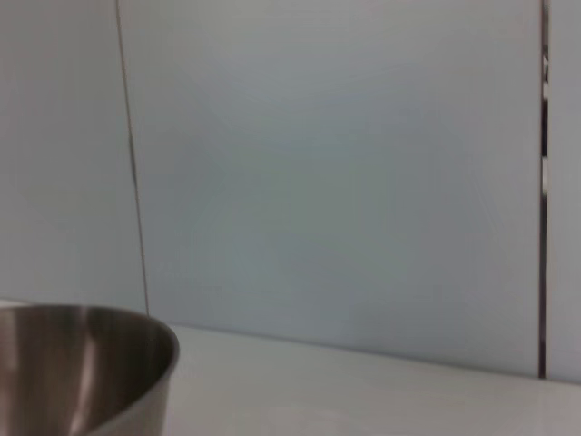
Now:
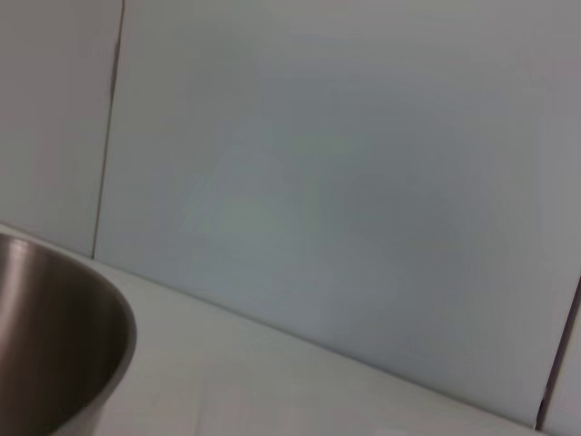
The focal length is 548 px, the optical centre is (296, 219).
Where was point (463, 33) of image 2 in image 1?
[394, 65]
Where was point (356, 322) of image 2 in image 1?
[373, 320]
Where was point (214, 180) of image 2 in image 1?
[231, 229]
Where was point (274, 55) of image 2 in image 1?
[254, 118]
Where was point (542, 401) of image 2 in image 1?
[541, 349]
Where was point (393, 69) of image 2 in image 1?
[349, 106]
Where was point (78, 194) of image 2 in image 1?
[125, 269]
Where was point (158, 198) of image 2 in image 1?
[190, 255]
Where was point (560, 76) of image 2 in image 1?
[478, 80]
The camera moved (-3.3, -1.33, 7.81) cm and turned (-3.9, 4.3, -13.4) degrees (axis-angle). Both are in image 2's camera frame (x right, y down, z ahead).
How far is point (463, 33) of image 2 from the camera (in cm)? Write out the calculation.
In image 1: (394, 65)
Lens distortion: small
With the camera's turn undone = (394, 65) rotated by (3.9, -4.3, 13.4) degrees = (391, 49)
Parallax in x = 391 − 463 = -72 px
Pixels from centre = 391 − 296 = 95 px
Depth = (focal length × move right − pixels from centre × move ahead) ÷ parallax = (548 × (-3.3) − 95 × 7.81) ÷ (-72) = (-1808.4 − 741.95) ÷ (-72) = -2550.35 ÷ (-72) = 35.4 cm
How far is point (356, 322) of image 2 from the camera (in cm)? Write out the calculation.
In image 1: (373, 320)
Lens distortion: small
With the camera's turn undone = (373, 320) rotated by (3.9, -4.3, 13.4) degrees = (310, 292)
Parallax in x = 310 − 356 = -46 px
Pixels from centre = 310 − 296 = 14 px
Depth = (focal length × move right − pixels from centre × move ahead) ÷ parallax = (548 × (-3.3) − 14 × 7.81) ÷ (-46) = (-1808.4 − 109.34) ÷ (-46) = -1917.74 ÷ (-46) = 41.7 cm
